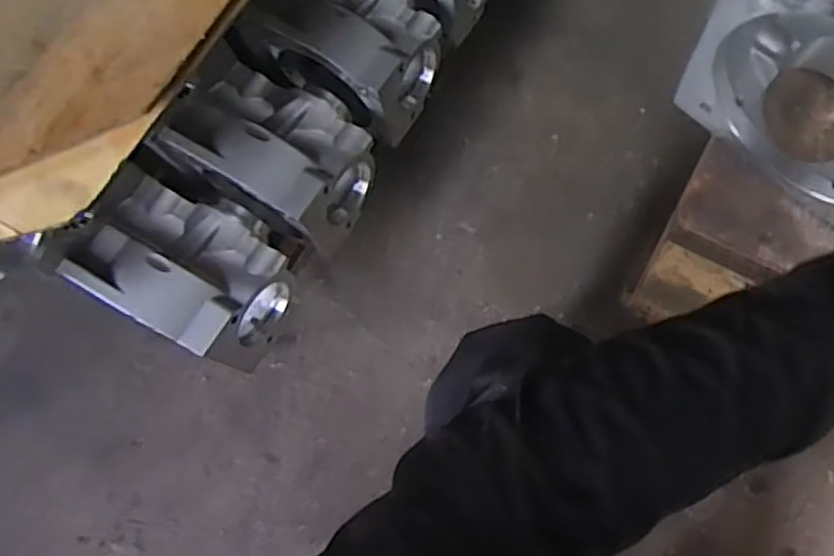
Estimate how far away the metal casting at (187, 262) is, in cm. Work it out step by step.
Endpoints: (89, 227), (276, 334)
Actual size ~ 22.7 cm
Size in pixels = sqrt((276 - 89)**2 + (334 - 227)**2) = 215 px
Focal length ~ 740 px
Depth = focal length * actual size / size in pixels = 740 * 22.7 / 215 = 78.1 cm
